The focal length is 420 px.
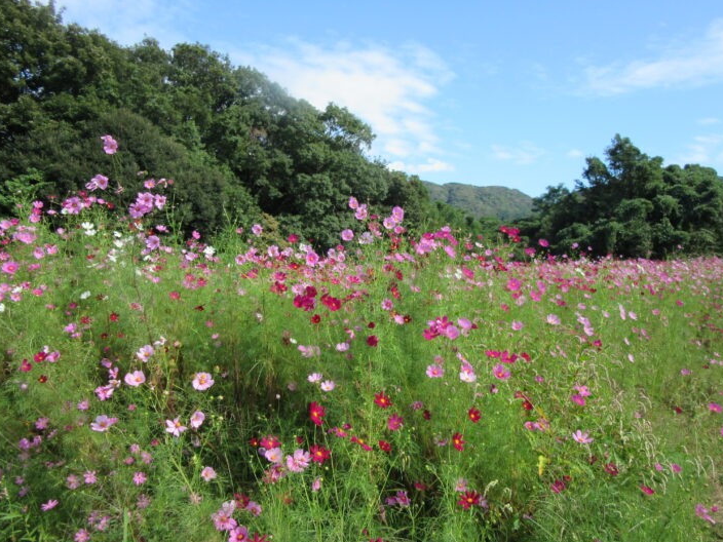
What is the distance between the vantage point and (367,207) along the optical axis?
9.47 feet

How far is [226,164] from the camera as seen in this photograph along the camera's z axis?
19.7 metres

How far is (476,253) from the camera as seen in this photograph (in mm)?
3582

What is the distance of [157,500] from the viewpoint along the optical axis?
5.14 ft

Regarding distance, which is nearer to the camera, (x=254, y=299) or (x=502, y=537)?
(x=502, y=537)

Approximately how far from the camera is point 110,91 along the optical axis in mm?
15994

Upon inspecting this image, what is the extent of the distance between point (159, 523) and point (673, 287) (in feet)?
21.9

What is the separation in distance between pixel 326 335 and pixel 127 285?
1.30m

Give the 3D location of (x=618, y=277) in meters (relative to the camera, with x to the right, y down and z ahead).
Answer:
(3.36, 0.09, 5.43)

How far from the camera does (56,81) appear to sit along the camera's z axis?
15402 millimetres

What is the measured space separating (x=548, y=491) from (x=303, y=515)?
3.42ft

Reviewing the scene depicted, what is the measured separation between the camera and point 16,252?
317 centimetres

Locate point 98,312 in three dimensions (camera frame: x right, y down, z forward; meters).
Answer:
(-1.62, 0.26, 2.66)

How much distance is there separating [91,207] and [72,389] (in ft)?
7.58

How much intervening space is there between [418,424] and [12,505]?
63.5 inches

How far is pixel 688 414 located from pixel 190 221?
47.8 feet

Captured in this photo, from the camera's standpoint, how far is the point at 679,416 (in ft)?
9.63

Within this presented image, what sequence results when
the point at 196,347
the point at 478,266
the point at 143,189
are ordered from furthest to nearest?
the point at 143,189 > the point at 478,266 > the point at 196,347

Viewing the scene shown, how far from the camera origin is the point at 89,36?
16463 mm

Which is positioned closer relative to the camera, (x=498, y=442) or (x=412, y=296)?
(x=498, y=442)

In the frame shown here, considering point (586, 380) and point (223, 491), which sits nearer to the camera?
point (223, 491)

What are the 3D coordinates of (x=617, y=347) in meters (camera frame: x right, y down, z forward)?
(2.19, 0.65, 3.57)

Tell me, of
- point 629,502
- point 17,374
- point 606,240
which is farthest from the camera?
point 606,240
